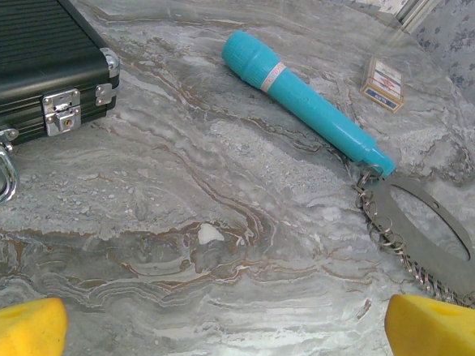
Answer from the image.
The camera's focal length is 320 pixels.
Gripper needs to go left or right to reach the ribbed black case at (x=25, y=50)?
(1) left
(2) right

1

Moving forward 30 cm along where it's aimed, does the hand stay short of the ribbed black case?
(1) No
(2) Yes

1

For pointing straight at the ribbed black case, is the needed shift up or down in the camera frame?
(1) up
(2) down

1

